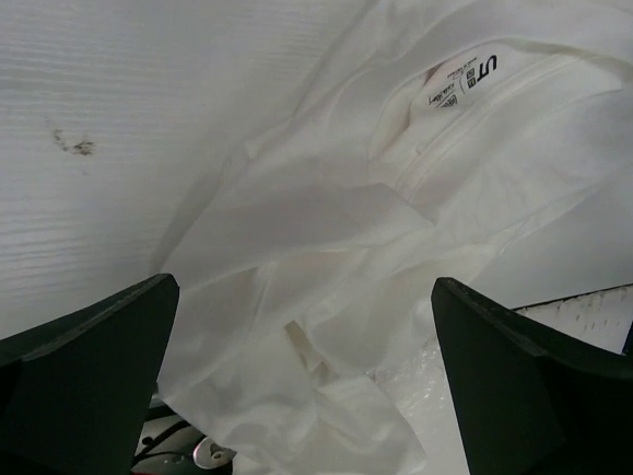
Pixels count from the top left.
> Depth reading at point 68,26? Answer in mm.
about 173 millimeters
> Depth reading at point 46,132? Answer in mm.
about 184 millimeters
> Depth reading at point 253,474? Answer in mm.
about 301 millimeters
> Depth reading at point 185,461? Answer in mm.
about 276 millimeters
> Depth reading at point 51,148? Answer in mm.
about 186 millimeters
